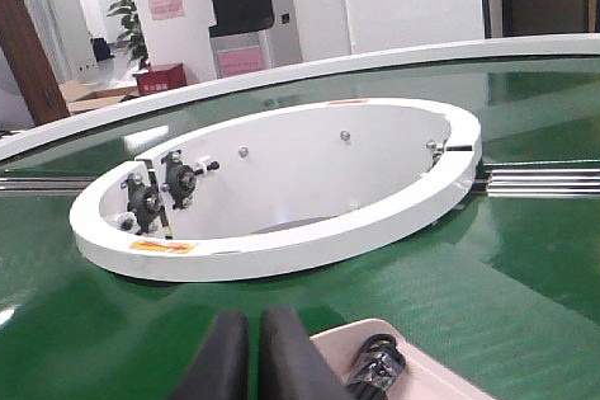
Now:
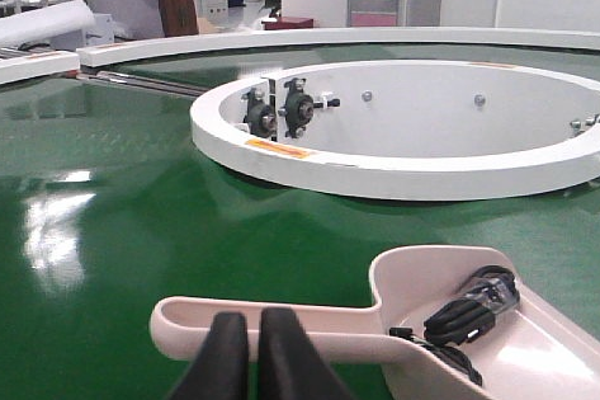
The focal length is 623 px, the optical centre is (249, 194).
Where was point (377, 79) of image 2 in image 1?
[249, 134]
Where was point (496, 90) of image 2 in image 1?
[357, 125]
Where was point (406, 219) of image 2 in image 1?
[296, 292]
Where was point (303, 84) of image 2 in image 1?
[180, 156]
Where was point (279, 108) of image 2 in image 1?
[161, 184]
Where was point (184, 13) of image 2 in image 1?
[49, 93]
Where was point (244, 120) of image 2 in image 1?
[128, 207]
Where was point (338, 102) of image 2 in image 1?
[217, 164]
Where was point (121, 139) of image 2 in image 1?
[4, 261]
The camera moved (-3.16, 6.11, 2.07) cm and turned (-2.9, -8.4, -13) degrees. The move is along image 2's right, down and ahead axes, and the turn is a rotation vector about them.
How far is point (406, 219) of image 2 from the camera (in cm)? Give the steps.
Match in image 1: (296, 292)
Lens distortion: small
Corrected for the turn = (296, 292) rotated by (2.9, 8.4, 13) degrees = (368, 280)
Parallax in y = 280 - 219 = 61 px
Pixels from centre = 280 - 194 = 86 px
Depth = (focal length × move down - pixels from centre × move ahead) / parallax = (623 × 6.11 - 86 × 2.07) / 61 = (3806.53 - 178.02) / 61 = 3628.51 / 61 = 59.5 cm
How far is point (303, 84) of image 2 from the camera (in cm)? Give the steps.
Match in image 1: (180, 156)
Lens distortion: small
Corrected for the turn = (180, 156) rotated by (2.9, 8.4, 13) degrees = (285, 120)
Parallax in y = 120 - 84 = 36 px
Pixels from centre = 120 - 194 = -74 px
Depth = (focal length × move down - pixels from centre × move ahead) / parallax = (623 × 6.11 - (-74) × 2.07) / 36 = (3806.53 - (-153.18)) / 36 = 3959.71 / 36 = 110.0 cm
